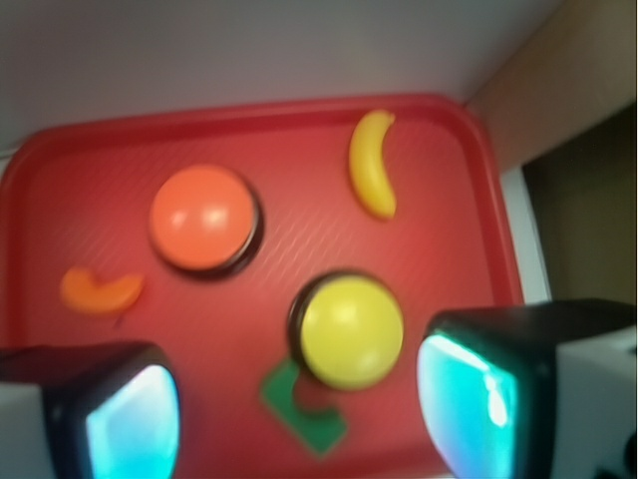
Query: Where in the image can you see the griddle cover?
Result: Not found
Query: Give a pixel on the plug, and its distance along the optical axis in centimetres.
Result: Plug not visible
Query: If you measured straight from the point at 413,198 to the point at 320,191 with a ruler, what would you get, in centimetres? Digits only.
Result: 8
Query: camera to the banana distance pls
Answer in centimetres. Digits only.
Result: 26
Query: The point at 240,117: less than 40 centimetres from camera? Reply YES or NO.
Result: YES
